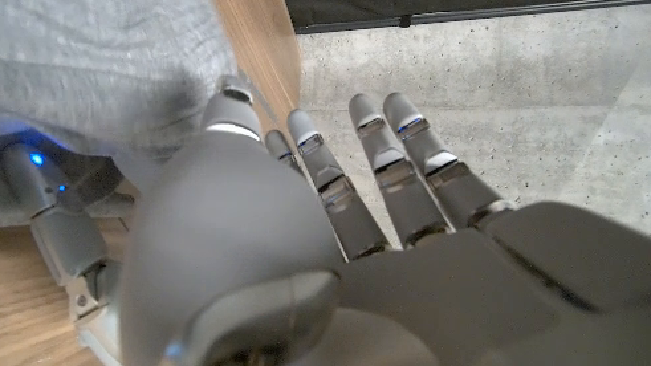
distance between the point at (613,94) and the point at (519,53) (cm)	21.2
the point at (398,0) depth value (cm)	66.0
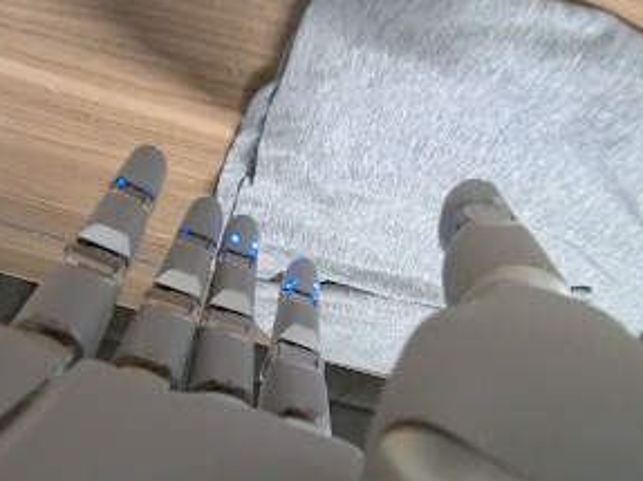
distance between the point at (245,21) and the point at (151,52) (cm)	4.9
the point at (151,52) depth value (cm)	20.5
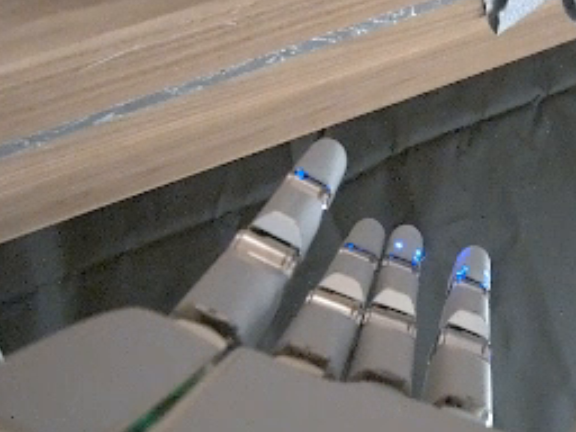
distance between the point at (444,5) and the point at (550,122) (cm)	29.7
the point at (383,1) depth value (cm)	28.6
